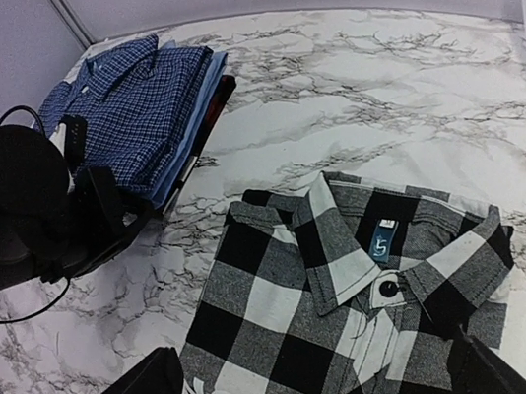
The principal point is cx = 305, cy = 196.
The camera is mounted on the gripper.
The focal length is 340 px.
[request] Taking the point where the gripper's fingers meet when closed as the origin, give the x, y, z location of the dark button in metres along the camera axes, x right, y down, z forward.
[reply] 0.057, 0.012, 0.132
